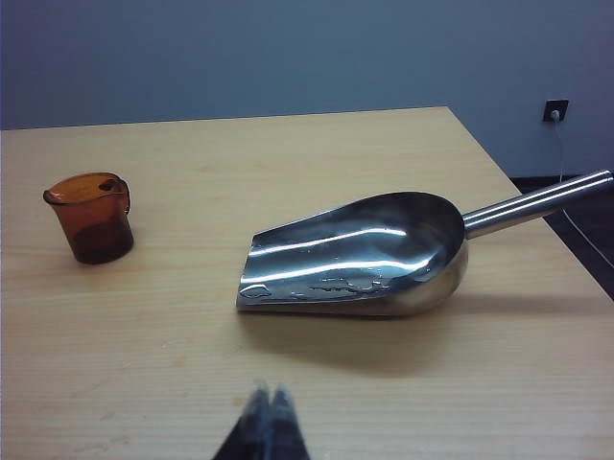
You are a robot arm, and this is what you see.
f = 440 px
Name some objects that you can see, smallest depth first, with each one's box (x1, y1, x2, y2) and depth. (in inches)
1. metal scoop: [237, 171, 614, 316], 12.8 in
2. brown glass cup: [43, 172, 133, 264], 13.8 in
3. black power outlet: [542, 100, 569, 122], 71.4 in

